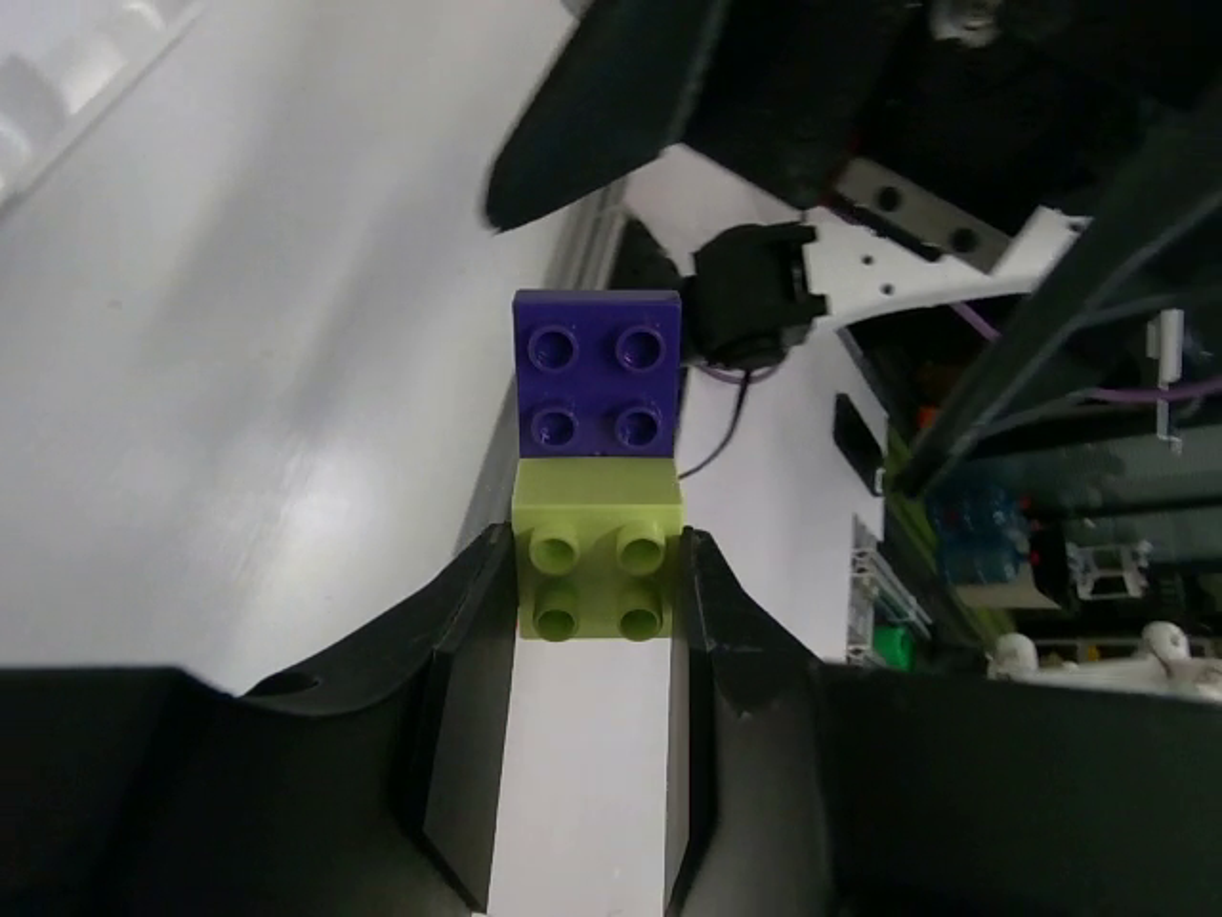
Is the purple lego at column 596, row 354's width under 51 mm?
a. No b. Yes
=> b
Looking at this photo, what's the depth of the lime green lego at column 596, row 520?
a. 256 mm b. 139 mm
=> b
